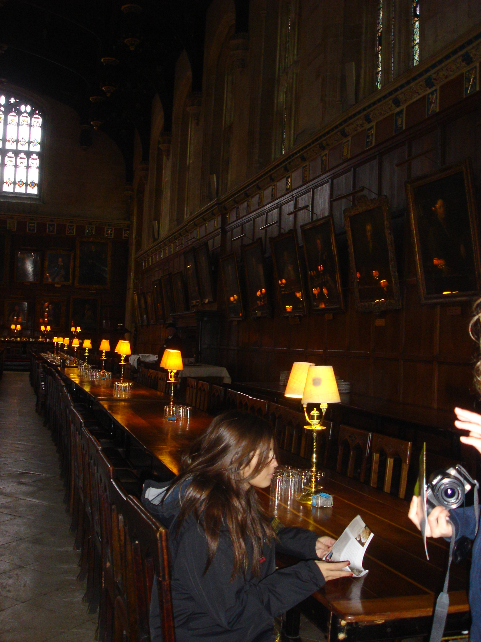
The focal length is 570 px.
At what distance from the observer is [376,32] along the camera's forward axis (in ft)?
24.4

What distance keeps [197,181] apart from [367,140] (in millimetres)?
7466

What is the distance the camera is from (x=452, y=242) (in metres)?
5.04

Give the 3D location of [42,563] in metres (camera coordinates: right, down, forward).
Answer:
(-1.25, 1.52, 3.57)

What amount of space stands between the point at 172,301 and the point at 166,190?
4.02 meters

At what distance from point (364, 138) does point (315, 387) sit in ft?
16.0

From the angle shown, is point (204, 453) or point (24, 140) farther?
point (24, 140)

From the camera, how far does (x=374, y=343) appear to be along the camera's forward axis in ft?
21.1

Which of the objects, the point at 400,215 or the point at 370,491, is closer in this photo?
the point at 370,491

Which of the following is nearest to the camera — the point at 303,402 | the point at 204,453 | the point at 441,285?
the point at 204,453

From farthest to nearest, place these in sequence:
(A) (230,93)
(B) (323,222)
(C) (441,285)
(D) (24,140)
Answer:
(D) (24,140), (A) (230,93), (B) (323,222), (C) (441,285)

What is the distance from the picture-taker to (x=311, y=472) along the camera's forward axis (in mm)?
2701

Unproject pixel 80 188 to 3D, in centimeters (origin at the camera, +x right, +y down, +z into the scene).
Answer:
(-657, -543, 2325)

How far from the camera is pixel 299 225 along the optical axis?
324 inches

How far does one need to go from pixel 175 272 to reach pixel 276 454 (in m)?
13.0

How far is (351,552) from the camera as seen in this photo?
69.2 inches

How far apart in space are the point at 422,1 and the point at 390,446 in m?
5.05

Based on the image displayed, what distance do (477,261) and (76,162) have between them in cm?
2135

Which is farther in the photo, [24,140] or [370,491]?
[24,140]

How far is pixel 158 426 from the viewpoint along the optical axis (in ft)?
14.7

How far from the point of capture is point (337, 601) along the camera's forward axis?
1.55 meters

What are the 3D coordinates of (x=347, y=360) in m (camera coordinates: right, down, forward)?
(1.31, 0.48, 6.98)

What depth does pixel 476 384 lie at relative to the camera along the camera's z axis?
1402mm
